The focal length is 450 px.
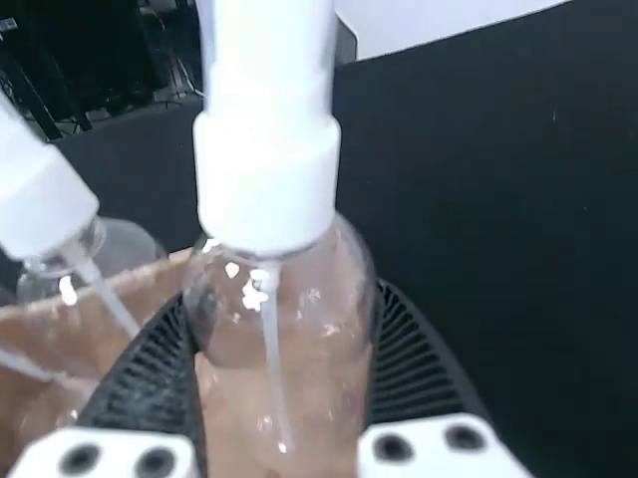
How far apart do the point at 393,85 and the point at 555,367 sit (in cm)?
22.0

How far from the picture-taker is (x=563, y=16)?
1.245 feet

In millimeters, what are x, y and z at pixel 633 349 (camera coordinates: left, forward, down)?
(-135, 191, 49)

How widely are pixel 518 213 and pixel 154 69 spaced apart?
1.409m

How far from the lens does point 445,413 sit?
3.36 inches

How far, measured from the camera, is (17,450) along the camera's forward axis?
0.179m

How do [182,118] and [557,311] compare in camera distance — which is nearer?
[557,311]

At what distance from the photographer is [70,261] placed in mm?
121

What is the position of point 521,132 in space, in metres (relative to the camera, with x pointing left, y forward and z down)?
(-0.130, 0.282, -0.063)

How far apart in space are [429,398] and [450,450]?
1.3cm

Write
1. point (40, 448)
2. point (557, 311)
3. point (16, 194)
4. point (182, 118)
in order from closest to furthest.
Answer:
1. point (40, 448)
2. point (16, 194)
3. point (557, 311)
4. point (182, 118)

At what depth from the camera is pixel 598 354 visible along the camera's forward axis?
0.627 ft

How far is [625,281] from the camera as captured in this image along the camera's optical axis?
0.691ft

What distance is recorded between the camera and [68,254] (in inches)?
4.71

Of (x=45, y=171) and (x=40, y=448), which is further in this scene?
(x=45, y=171)

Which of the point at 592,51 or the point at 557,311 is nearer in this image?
the point at 557,311

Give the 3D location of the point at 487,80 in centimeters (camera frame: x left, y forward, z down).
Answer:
(-12.6, 32.6, -11.0)

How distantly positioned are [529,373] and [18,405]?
21.1 centimetres

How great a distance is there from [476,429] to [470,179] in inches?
7.96

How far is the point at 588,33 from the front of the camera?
355 mm

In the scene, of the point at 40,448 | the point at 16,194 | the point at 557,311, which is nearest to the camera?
the point at 40,448

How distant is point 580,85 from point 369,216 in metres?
0.186

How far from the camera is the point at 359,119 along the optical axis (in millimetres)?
309
